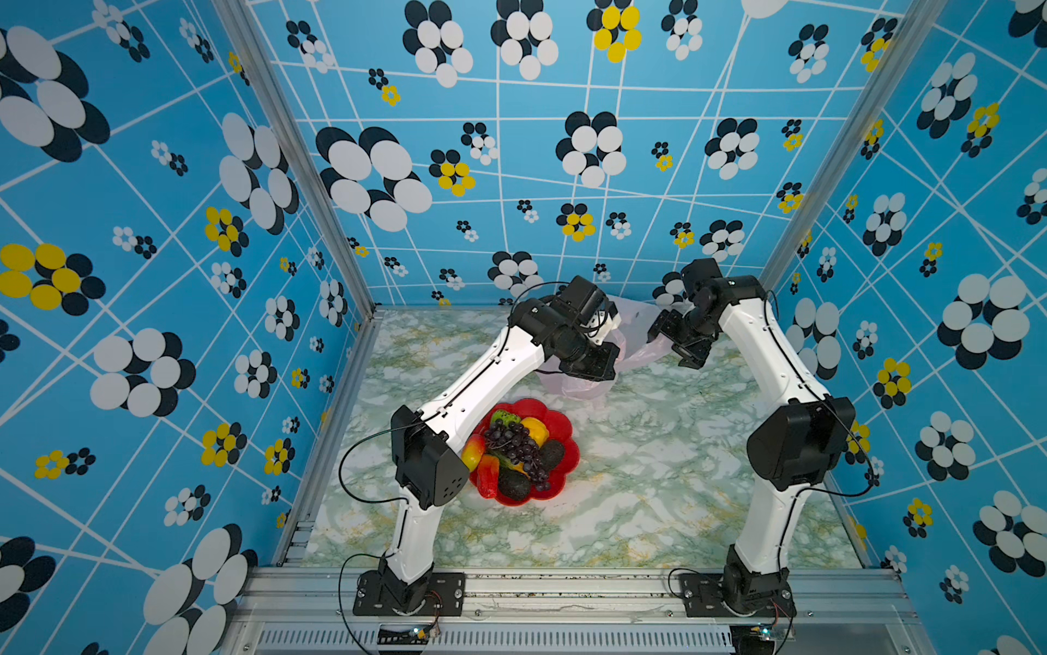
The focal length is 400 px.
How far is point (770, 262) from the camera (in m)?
1.12
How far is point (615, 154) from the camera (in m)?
0.91
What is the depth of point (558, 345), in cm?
57.5
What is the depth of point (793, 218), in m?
1.02
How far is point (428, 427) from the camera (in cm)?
49.2
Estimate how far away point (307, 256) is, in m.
0.96
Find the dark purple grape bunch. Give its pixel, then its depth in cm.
(512, 439), 84.8 cm
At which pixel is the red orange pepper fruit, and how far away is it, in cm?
(488, 466), 84.2 cm
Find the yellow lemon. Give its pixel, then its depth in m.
(538, 432), 0.898 m
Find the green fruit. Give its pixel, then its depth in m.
(507, 417), 0.915 m
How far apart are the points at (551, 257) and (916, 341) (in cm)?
81.1
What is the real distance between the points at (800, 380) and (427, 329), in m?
0.94
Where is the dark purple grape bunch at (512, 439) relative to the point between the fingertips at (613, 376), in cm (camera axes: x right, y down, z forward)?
-20.0, 13.8, 7.2
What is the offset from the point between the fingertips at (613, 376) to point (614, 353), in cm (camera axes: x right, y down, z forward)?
-1.6, -4.5, -8.9
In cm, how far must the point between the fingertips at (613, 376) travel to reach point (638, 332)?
10.9
